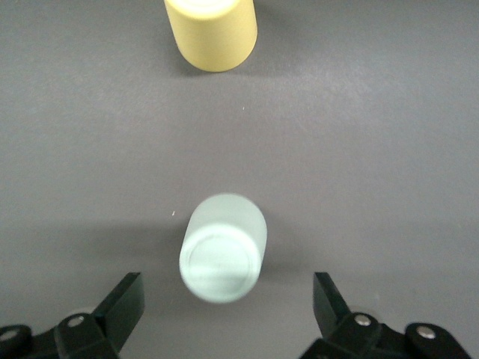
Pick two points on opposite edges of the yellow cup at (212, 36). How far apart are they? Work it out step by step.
True size ≈ 7.1 cm
Opposite edges: (174, 36), (257, 36)
Size in pixels = 257 - 174 = 83 px
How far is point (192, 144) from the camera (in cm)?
27.5
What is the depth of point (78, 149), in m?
0.277
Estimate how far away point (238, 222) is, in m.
0.202
